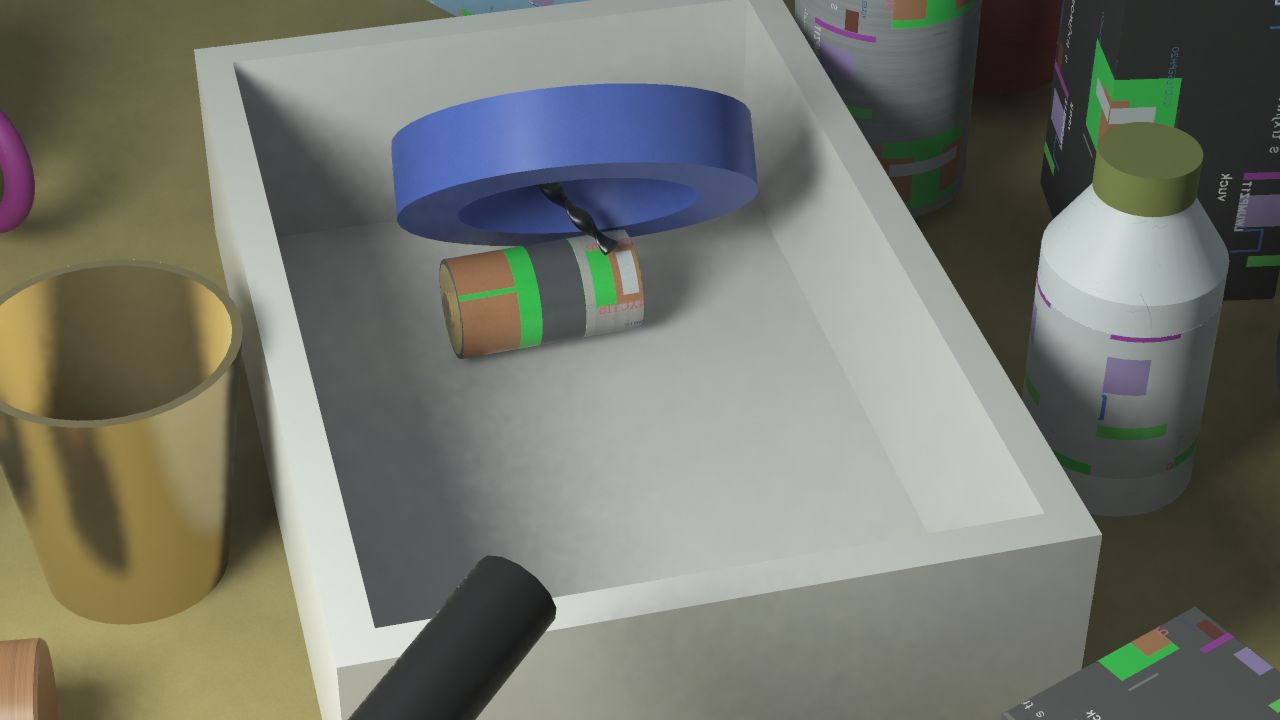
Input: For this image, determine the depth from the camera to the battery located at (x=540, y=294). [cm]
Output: ~82.3 cm
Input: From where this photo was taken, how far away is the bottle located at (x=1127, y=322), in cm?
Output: ~73.9 cm
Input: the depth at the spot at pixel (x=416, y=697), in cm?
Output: ~55.7 cm
